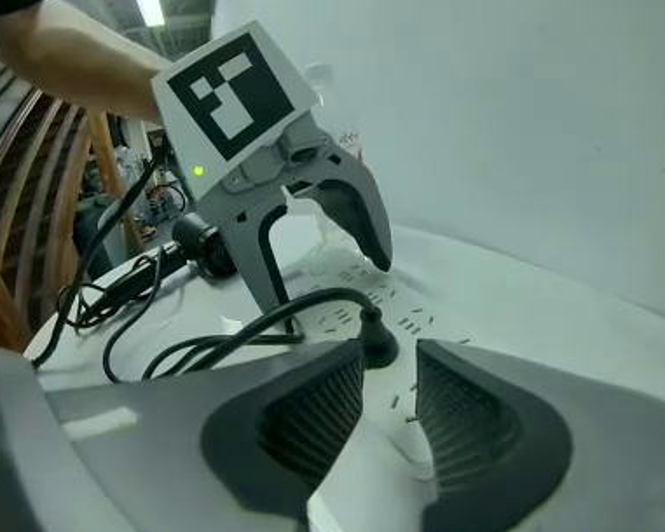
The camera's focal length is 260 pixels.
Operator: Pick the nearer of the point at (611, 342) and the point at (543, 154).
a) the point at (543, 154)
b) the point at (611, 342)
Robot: b
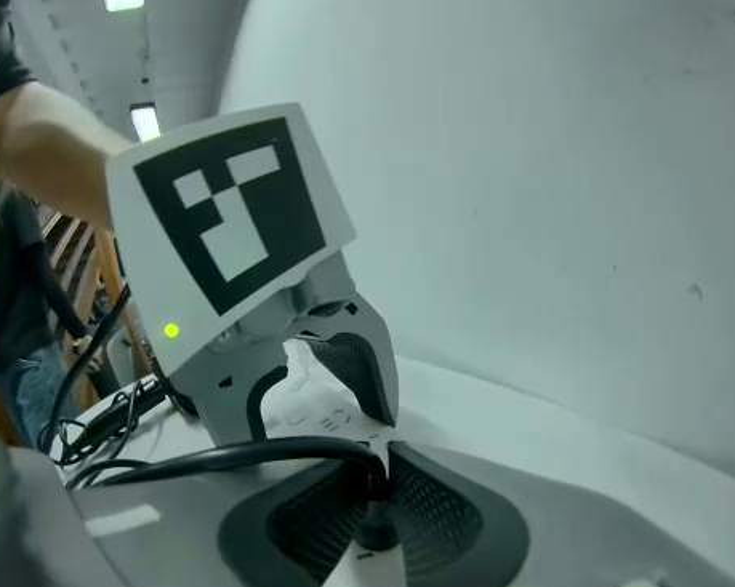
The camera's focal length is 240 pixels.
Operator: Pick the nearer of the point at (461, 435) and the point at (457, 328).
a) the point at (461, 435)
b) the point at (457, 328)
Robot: a
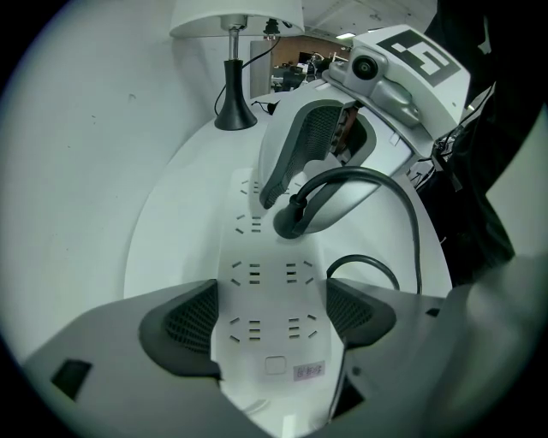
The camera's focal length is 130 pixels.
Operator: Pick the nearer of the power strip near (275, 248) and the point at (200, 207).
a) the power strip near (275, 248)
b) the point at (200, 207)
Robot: a
